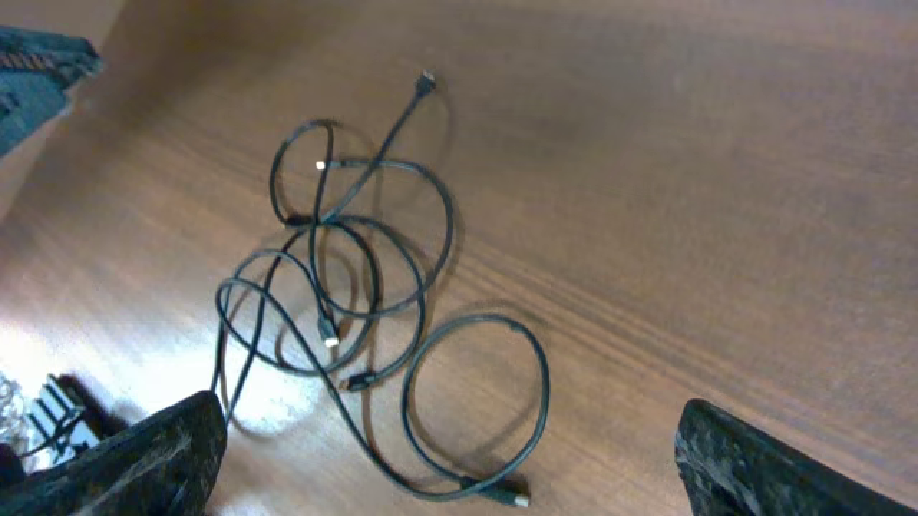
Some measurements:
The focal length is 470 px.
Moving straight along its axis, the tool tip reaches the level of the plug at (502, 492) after 17 centimetres.
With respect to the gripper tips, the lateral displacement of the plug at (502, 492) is 3 centimetres to the right.
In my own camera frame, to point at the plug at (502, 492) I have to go down.
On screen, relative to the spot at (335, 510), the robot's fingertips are higher.
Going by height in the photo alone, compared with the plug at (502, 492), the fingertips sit higher.
